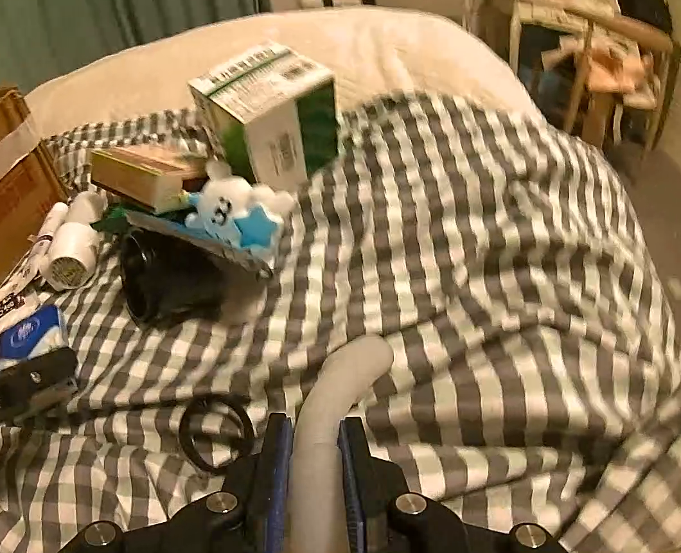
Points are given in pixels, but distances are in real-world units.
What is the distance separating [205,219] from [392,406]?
16.6cm

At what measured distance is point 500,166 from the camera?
0.833ft

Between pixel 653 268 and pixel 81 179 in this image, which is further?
pixel 81 179

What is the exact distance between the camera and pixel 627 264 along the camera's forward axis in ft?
0.669

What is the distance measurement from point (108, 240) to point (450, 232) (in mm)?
268

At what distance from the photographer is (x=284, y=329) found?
0.219 m

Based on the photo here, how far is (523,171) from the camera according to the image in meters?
0.247

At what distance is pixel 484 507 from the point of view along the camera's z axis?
0.121m

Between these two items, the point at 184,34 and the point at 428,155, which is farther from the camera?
the point at 184,34

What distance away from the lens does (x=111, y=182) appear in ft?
0.886

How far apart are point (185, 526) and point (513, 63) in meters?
2.013

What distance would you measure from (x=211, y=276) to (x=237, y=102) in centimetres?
11.4

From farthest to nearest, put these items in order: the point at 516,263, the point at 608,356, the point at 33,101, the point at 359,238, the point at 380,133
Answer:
the point at 33,101 → the point at 380,133 → the point at 359,238 → the point at 516,263 → the point at 608,356

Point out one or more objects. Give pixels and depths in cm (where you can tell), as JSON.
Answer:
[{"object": "pack", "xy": [33, 337], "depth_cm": 19.4}, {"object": "black hair tie", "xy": [216, 433]}, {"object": "white curved tube", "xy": [325, 408], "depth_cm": 12.7}]

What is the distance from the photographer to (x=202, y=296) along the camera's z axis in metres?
0.232

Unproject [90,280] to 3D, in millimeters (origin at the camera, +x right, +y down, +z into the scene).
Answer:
(-196, -2, 268)

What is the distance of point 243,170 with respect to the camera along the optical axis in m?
0.270

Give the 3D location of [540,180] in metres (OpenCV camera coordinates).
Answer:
(0.142, -0.071, 0.251)
